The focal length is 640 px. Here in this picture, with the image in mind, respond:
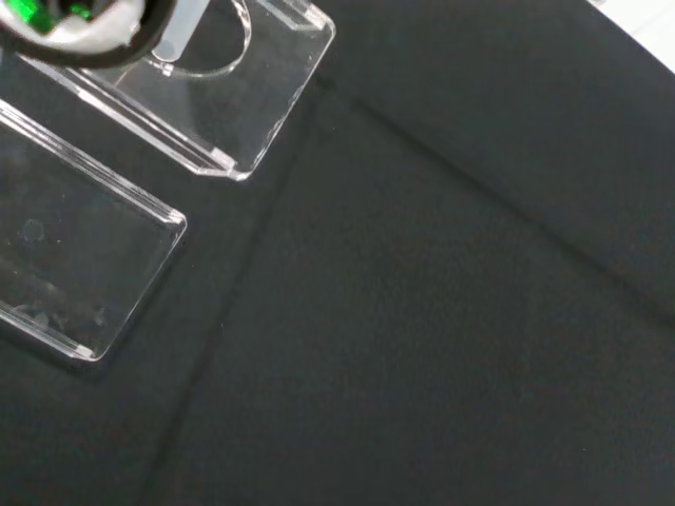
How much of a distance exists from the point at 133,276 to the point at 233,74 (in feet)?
0.614

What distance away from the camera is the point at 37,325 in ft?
1.026

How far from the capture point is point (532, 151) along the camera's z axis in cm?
57.6

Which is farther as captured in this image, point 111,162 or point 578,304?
point 578,304

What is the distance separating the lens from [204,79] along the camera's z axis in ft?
0.601

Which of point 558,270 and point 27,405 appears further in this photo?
point 558,270

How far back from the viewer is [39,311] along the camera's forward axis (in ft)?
1.034

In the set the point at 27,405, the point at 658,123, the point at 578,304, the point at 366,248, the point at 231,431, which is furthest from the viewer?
the point at 658,123

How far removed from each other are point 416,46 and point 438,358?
10.54 inches

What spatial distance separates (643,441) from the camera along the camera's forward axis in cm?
51.6

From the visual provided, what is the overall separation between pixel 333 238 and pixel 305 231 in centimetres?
2.1

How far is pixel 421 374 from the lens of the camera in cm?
42.4

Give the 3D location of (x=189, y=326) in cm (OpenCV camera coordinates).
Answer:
(-8.2, 4.0, 35.2)

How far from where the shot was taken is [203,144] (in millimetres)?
176

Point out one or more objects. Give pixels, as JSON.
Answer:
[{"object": "funnel stem", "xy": [174, 36]}]

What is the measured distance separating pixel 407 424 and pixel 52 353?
21.1cm

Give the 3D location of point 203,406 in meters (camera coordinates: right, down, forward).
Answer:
(-0.072, 0.081, 0.341)

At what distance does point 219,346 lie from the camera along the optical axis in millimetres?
357
